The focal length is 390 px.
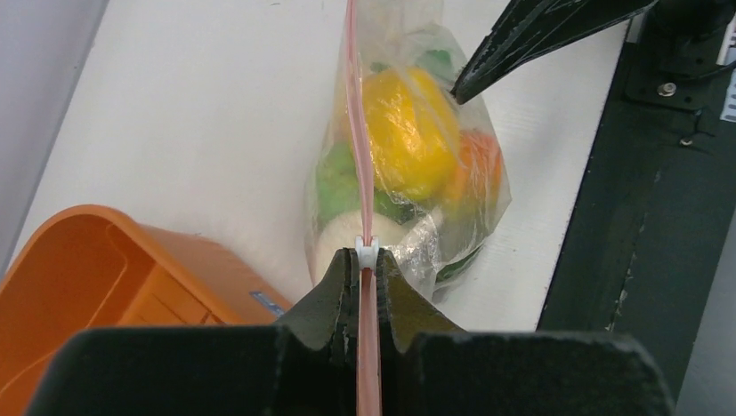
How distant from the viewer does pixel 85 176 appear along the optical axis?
565mm

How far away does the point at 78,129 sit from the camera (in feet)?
1.908

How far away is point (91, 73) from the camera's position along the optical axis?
59.1 centimetres

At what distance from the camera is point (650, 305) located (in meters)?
0.360

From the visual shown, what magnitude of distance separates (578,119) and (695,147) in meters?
0.110

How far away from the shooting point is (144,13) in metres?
0.578

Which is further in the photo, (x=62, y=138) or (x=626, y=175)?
(x=62, y=138)

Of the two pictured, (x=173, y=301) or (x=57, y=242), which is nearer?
(x=57, y=242)

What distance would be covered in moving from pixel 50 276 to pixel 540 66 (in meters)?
0.543

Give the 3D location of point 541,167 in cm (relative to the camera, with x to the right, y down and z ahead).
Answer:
(18.3, -4.3, 40.3)

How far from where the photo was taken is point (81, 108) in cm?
58.6

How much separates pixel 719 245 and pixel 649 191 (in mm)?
77

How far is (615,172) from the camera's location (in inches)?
15.16

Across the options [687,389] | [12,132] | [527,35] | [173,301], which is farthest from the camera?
[12,132]

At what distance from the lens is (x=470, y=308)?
402 millimetres

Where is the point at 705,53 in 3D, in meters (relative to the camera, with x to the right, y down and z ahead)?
(0.334, -0.153, 0.372)

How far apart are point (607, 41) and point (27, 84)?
75.3 centimetres
